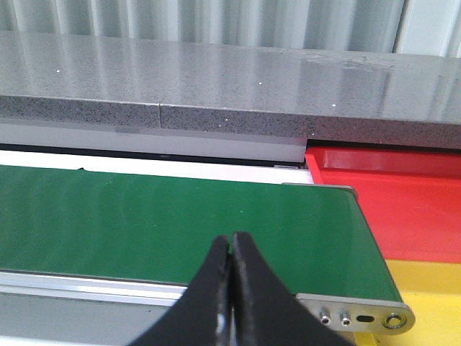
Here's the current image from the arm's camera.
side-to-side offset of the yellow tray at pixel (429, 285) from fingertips It's 18cm to the right.
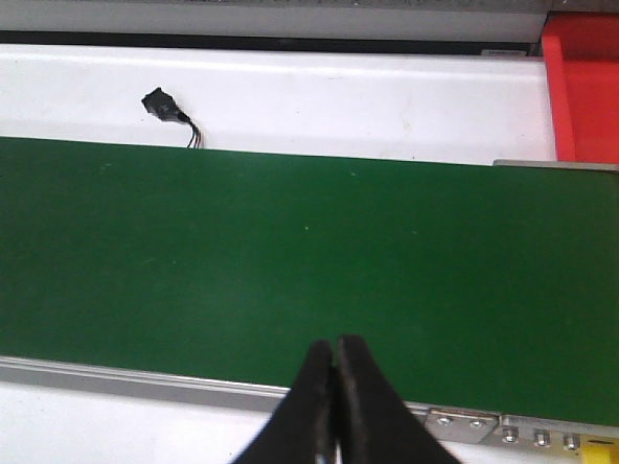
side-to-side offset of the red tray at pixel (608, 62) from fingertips It's 23cm to the right.
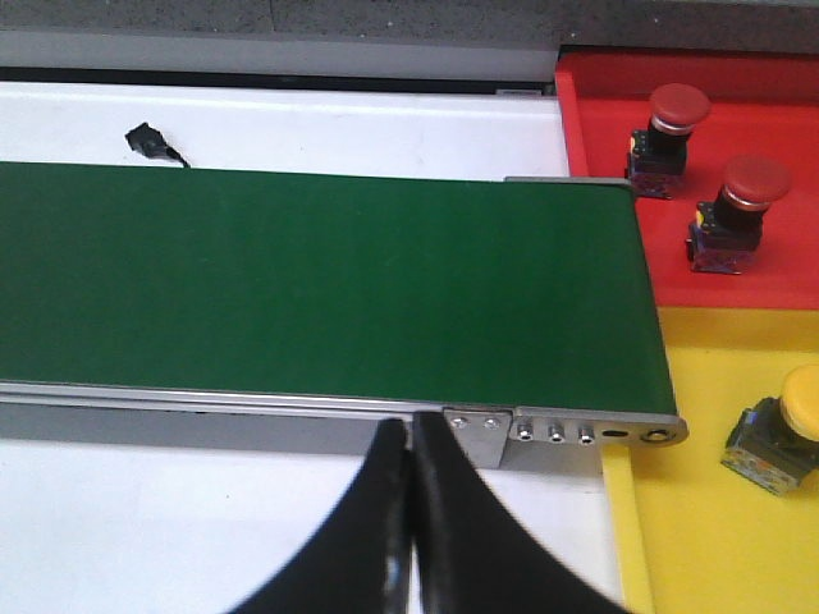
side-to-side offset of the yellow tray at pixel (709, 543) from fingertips It's 15cm to the right.
